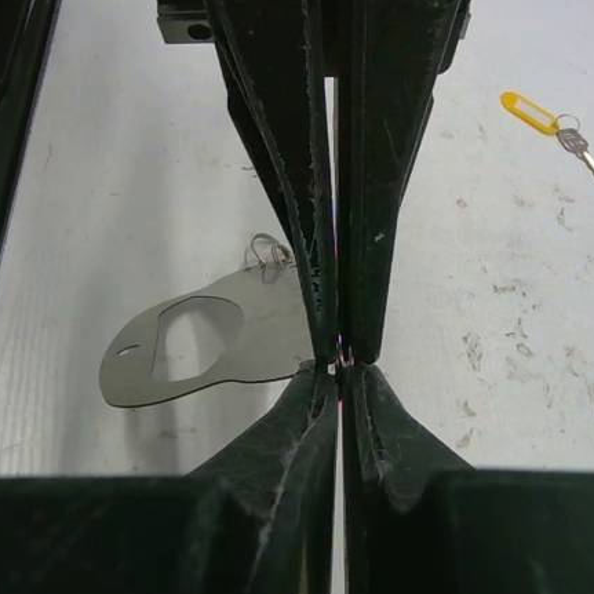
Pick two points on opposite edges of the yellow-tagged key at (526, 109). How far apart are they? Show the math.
Real size ≈ 4.9 cm
Endpoints: (502, 94), (557, 130)
Size in pixels = sqrt((557 - 502)^2 + (130 - 94)^2) = 66 px
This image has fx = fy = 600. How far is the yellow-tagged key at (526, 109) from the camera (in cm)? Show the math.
Depth = focal length * real size / size in pixels = 600 * 4.9 / 66 = 44.5 cm
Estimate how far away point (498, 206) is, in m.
0.38
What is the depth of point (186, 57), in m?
0.35
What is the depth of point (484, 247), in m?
0.36
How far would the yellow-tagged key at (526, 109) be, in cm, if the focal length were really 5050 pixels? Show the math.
Depth = focal length * real size / size in pixels = 5050 * 4.9 / 66 = 374.9 cm
